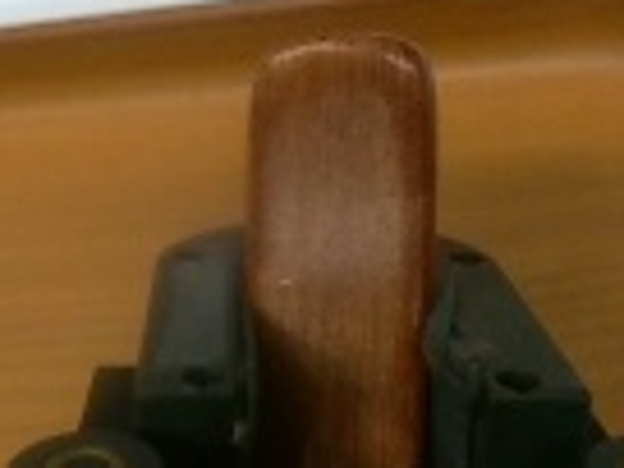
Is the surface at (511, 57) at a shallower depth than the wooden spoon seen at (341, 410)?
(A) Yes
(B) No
(B) No
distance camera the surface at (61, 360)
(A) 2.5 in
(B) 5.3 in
(B) 5.3 in
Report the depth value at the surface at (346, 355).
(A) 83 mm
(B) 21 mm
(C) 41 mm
(A) 83 mm
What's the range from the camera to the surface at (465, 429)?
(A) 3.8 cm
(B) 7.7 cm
(B) 7.7 cm
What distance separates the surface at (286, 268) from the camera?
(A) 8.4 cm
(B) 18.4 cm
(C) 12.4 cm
(A) 8.4 cm
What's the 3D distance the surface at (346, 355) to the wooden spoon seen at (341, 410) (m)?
0.005 m.
